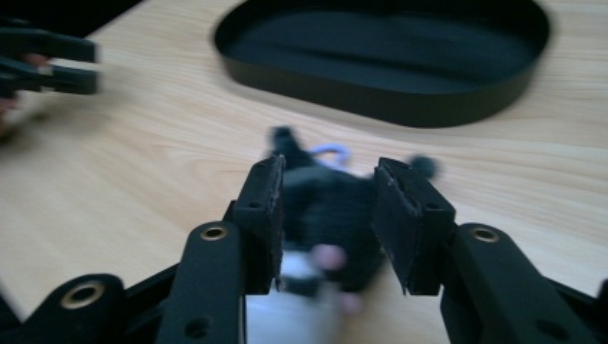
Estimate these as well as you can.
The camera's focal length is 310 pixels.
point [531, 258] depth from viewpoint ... 14.9 cm
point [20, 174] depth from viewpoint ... 28.5 cm
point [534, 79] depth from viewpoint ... 21.8 cm
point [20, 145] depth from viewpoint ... 31.7 cm
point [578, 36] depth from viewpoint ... 24.1 cm
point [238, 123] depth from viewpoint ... 26.2 cm
